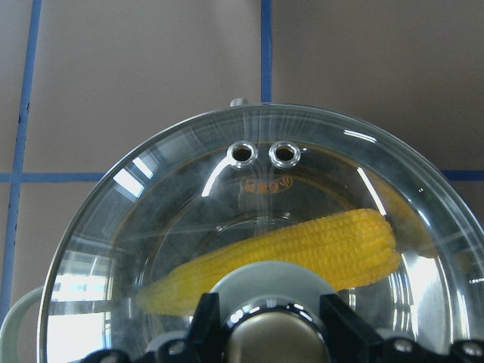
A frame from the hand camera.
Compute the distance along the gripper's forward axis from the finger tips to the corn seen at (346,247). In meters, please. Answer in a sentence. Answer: In the gripper's forward direction, the gap from the tips to the corn seen at (346,247) measures 0.062 meters.
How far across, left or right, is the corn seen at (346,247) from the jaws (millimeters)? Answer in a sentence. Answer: The left/right displacement of the corn seen at (346,247) relative to the tool tip is 53 millimeters right.
